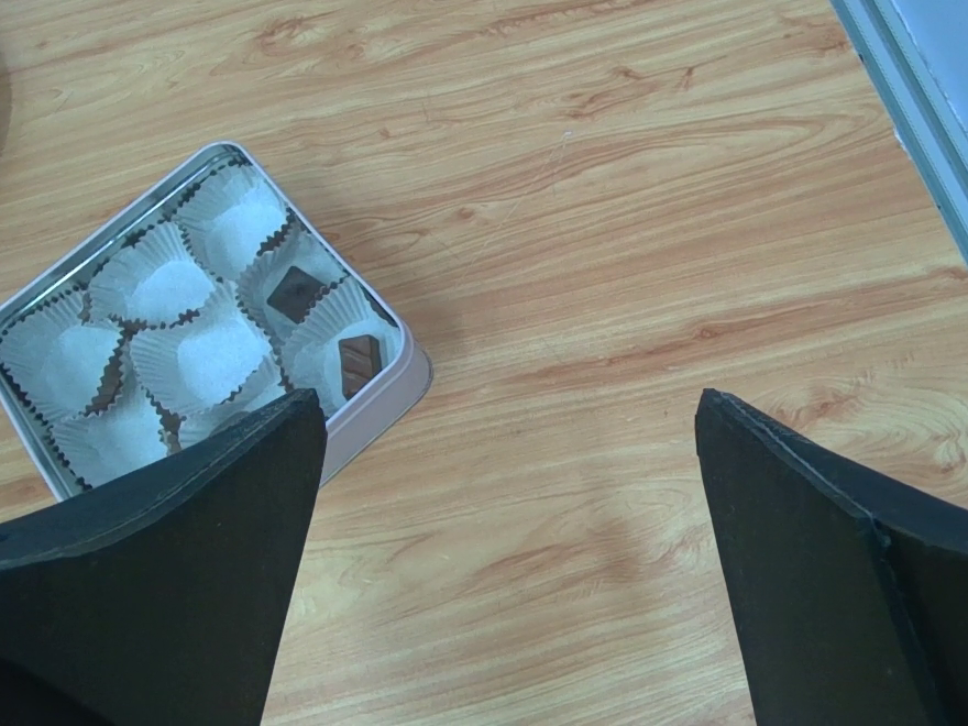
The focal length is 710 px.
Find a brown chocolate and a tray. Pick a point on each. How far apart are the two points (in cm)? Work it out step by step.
Brown chocolate: pixel (360, 350), depth ≈ 39.6 cm
Tray: pixel (150, 333), depth ≈ 39.4 cm
Difference across the image ≈ 11.8 cm
Depth difference = 39.6 − 39.4 = 0.2 cm
Total distance = √(difference across the image² + depth difference²) = √(11.8² + 0.2²) = 11.8 cm
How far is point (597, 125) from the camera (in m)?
0.446
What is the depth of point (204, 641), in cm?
9.3
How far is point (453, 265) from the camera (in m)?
0.423
